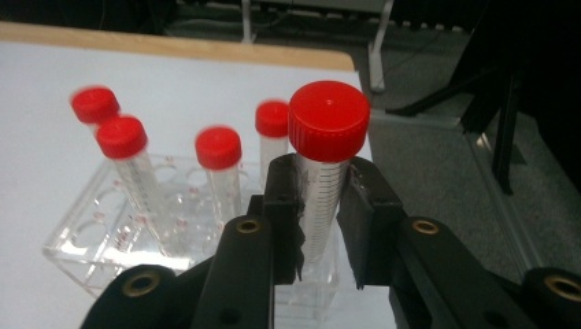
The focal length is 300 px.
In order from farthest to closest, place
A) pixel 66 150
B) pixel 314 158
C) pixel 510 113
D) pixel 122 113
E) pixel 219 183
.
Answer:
pixel 510 113
pixel 122 113
pixel 66 150
pixel 219 183
pixel 314 158

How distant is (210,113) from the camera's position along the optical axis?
1.147 feet

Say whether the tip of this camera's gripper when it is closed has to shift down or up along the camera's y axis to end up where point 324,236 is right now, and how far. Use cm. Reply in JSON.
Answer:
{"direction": "down", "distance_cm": 2.0}

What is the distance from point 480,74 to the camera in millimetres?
1145

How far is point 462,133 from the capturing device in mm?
1309

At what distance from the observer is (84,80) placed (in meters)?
0.381

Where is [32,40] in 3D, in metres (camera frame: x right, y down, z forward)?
(-0.417, -0.200, 0.479)

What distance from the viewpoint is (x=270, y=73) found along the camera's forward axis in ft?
1.358

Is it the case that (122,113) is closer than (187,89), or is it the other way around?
(122,113)

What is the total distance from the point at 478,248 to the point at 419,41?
1.459 m

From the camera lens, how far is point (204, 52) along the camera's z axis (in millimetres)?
483

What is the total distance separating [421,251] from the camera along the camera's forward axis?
61 millimetres

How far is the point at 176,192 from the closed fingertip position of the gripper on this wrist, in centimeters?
11.0

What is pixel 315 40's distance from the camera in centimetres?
181.2

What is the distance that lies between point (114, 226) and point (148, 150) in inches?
5.87

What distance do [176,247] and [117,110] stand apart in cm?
8.2

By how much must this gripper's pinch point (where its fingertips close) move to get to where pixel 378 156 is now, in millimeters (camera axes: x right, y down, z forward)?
(343, -35, 1067)

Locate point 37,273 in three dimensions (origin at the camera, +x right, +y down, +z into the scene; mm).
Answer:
(-184, 80, 216)

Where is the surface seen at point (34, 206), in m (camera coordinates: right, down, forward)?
(-0.219, 0.036, 0.254)

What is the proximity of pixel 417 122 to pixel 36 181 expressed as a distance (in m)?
1.354

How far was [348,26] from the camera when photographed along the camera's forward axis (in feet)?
6.472

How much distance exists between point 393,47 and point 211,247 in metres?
1.952

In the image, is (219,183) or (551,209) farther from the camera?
(551,209)

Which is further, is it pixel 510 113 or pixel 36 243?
pixel 510 113

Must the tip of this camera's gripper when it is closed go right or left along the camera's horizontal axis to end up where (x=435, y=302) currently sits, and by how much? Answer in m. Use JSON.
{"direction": "right", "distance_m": 0.017}

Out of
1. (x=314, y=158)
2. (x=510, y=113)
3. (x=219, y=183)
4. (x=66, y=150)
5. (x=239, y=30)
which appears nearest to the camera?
(x=314, y=158)

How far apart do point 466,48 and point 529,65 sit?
0.215 m
